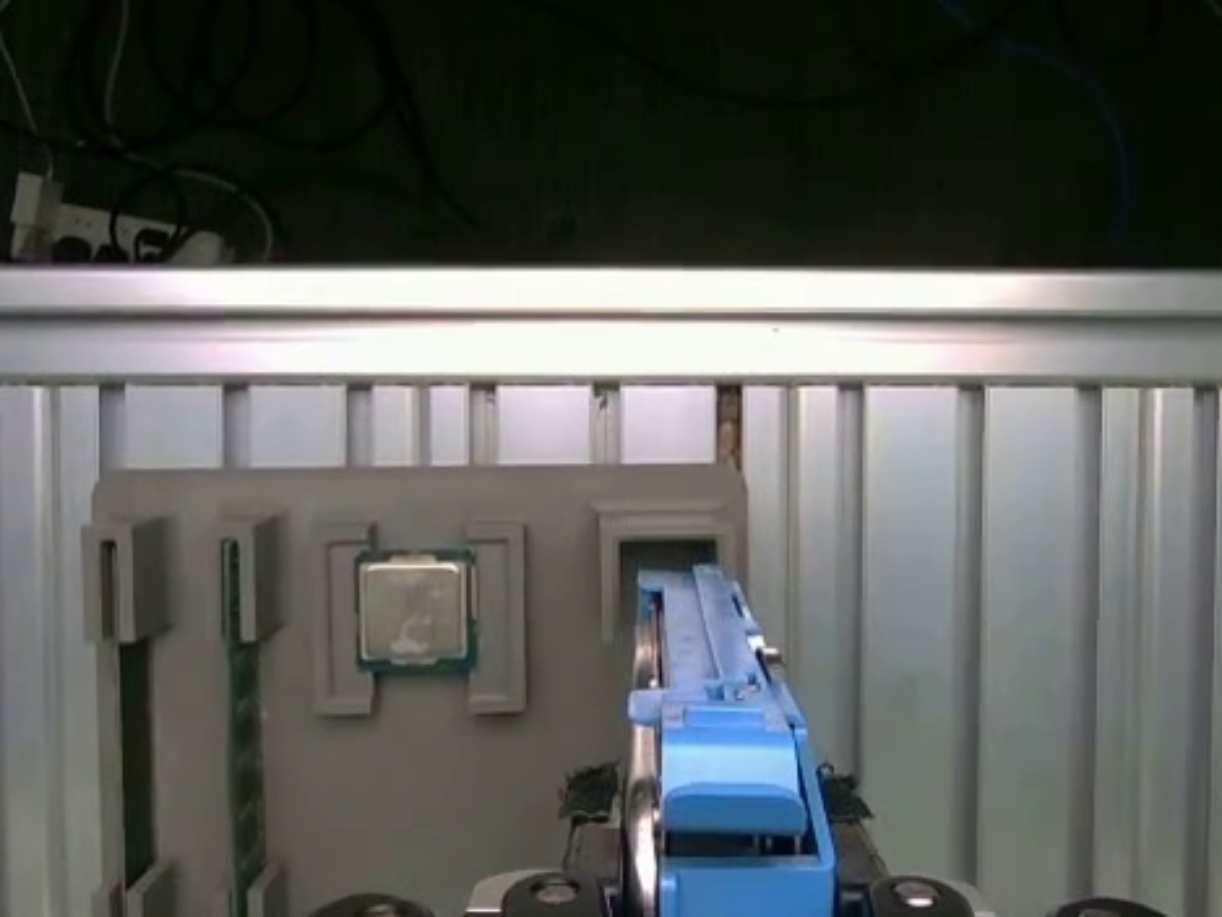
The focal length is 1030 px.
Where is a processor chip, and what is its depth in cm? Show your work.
Pixel: (412, 616)
Opposite edges: (355, 610), (475, 610)
Size in the image = 475 - 355 = 120 px
True size ≈ 3.6 cm
Depth = focal length * true size / size in the image = 1030 * 3.6 / 120 = 30.9 cm
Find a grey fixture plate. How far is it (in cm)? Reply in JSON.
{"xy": [551, 519], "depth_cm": 32.5}
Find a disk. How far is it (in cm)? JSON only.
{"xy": [712, 686], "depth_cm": 16.1}
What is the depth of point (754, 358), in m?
0.334
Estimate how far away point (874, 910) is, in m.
0.109
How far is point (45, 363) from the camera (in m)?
0.326
